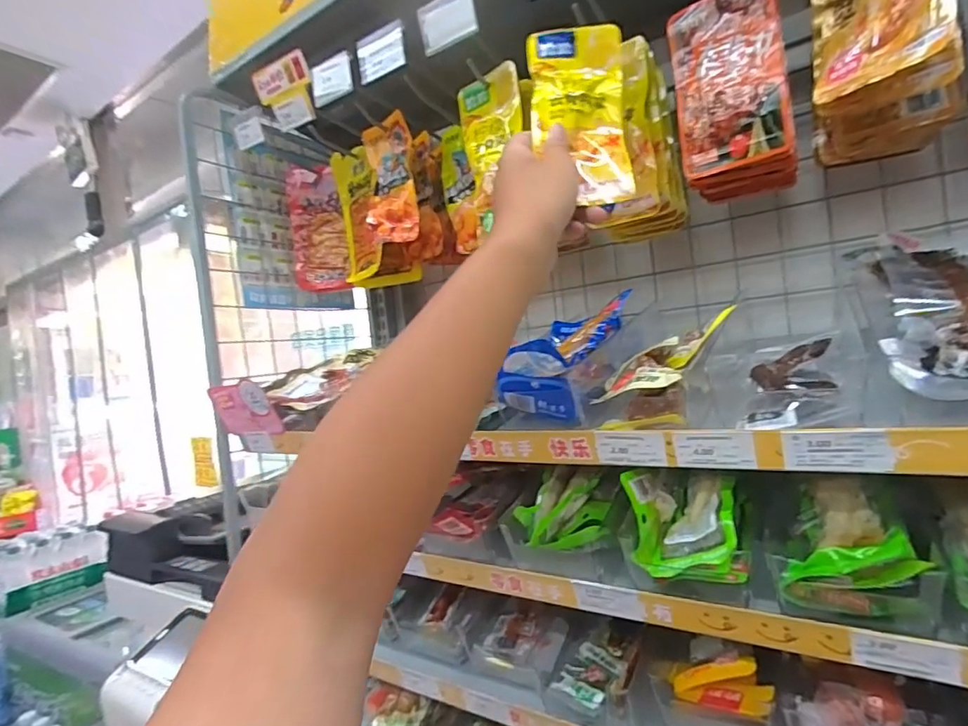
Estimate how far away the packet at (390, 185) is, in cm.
65.4
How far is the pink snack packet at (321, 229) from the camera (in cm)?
77.8
